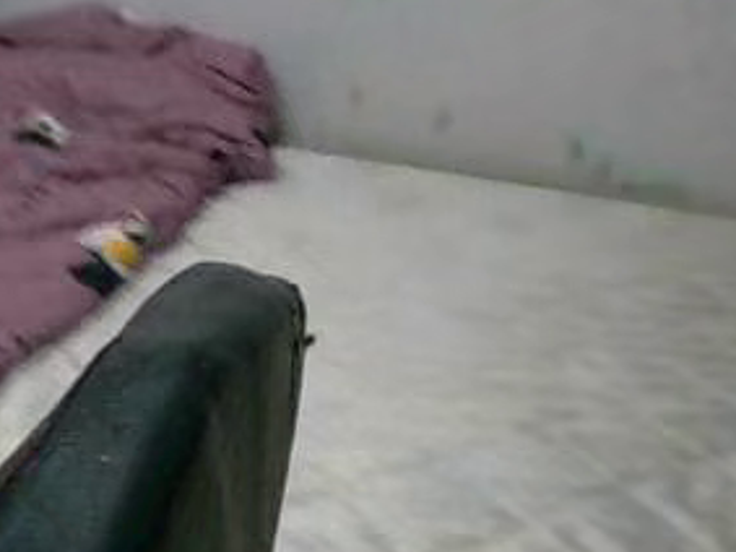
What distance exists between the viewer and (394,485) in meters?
0.76

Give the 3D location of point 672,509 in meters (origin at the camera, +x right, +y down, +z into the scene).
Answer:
(0.220, 0.168, 0.747)

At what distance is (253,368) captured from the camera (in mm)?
86

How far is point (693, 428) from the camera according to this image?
844mm

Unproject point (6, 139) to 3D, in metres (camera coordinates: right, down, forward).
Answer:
(-0.387, -0.150, 1.193)

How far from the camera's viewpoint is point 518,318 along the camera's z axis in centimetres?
100.2

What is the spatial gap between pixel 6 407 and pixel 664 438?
50.4 cm

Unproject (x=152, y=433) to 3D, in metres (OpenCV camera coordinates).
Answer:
(-0.013, 0.010, 0.070)

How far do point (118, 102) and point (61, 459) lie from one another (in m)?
1.24

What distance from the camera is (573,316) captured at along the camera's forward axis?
1.02 metres

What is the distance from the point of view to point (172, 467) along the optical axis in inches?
2.70

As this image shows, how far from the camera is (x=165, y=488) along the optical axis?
6.7 centimetres

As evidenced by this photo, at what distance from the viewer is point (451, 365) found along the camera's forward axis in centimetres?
91.3

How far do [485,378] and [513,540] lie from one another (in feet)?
0.68

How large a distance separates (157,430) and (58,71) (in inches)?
51.18

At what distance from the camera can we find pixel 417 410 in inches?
33.35

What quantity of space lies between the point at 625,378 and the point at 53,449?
2.891ft
